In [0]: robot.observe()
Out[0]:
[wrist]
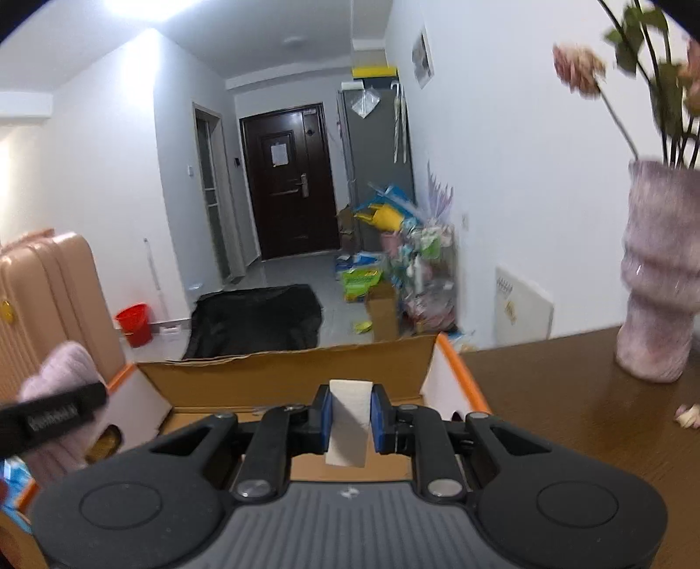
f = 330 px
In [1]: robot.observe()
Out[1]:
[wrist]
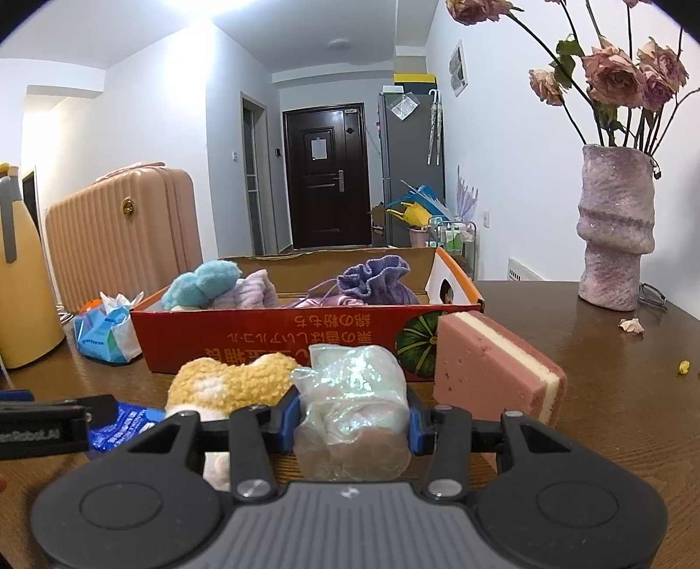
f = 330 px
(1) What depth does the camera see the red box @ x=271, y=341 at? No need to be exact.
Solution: 260 mm
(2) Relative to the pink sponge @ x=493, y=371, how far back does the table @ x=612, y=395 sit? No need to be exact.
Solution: 46 mm
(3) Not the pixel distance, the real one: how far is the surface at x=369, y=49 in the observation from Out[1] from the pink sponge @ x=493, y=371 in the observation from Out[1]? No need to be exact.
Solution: 4293 mm
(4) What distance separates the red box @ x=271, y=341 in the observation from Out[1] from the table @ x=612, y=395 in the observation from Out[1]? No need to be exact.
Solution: 302 mm
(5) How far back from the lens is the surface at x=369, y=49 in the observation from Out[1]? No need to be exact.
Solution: 2967 mm
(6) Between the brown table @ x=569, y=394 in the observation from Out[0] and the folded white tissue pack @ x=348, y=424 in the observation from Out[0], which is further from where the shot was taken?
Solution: the brown table
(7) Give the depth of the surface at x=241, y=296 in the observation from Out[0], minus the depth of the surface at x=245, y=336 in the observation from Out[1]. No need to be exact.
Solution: 813 mm
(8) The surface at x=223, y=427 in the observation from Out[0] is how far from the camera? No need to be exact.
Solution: 79 mm
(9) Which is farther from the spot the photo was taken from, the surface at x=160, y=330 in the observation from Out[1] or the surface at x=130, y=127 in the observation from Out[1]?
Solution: the surface at x=130, y=127 in the observation from Out[1]
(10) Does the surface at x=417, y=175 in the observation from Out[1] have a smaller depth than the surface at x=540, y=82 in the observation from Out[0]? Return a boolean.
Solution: false
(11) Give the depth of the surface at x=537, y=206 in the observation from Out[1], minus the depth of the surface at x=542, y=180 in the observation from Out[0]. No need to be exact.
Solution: 235 mm
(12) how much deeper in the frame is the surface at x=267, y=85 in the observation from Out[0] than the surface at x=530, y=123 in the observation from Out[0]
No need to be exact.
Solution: 2709 mm
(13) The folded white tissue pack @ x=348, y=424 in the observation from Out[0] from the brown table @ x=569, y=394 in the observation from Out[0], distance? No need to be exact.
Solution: 274 mm
